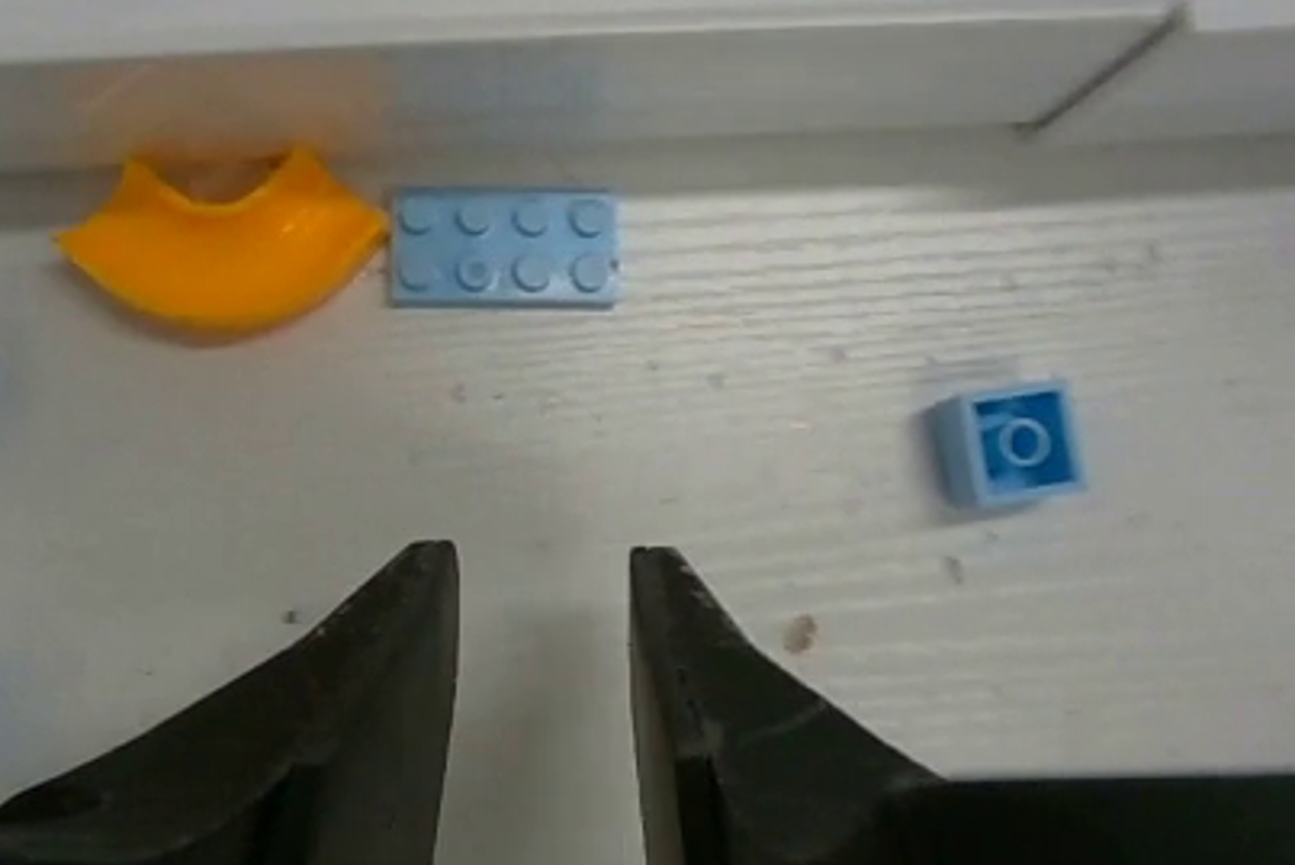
> If a hand at the photo's centre reaches for the orange arch, does it go left or right?
A: left
B: right
A
> Which way should the camera pan to bring the orange arch to the middle of the frame: left or right?
A: left
B: right
A
